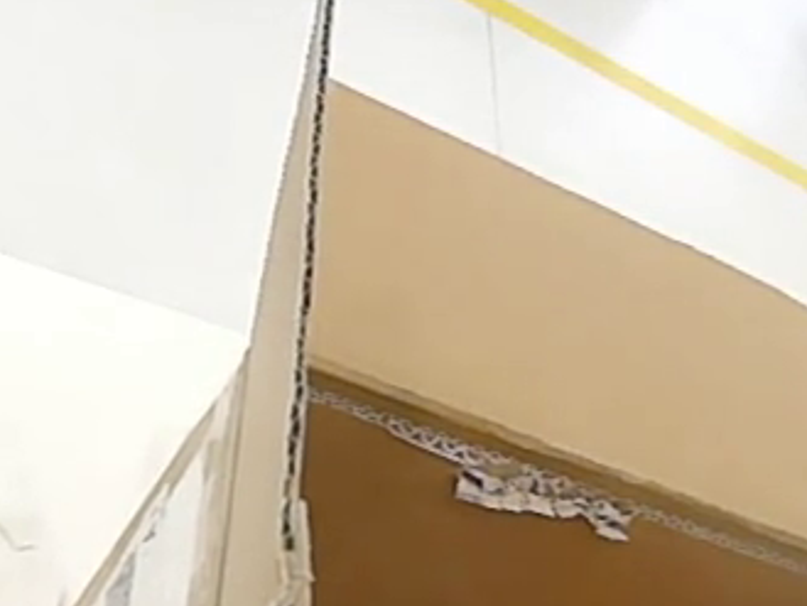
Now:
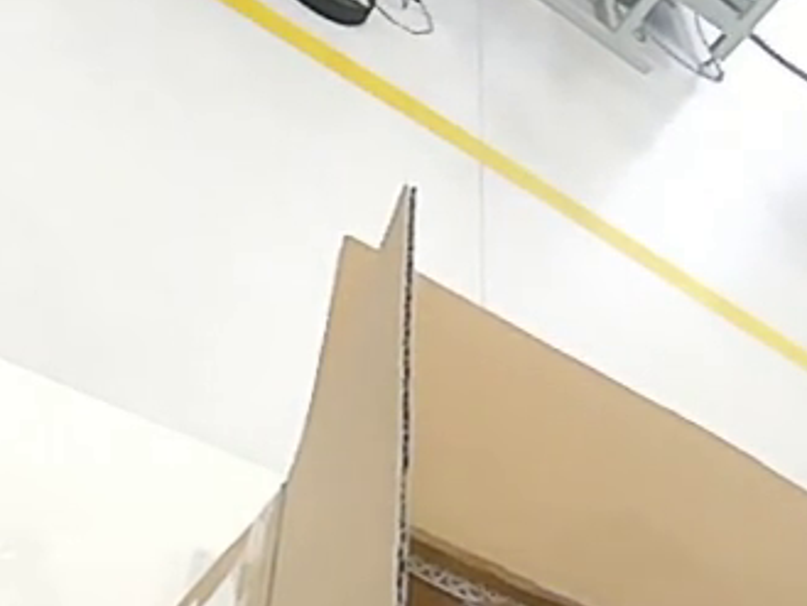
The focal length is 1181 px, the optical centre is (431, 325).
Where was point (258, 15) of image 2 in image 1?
out of view
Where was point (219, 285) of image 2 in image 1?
[224, 159]
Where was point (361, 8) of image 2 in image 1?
out of view
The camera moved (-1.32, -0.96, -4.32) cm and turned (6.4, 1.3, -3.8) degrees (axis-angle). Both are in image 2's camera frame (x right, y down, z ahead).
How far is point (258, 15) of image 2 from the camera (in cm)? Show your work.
In image 1: out of view, so can't triangulate
Depth by eye ≈ 239.6 cm
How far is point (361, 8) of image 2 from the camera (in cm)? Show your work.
In image 1: out of view, so can't triangulate
Depth by eye ≈ 262.5 cm
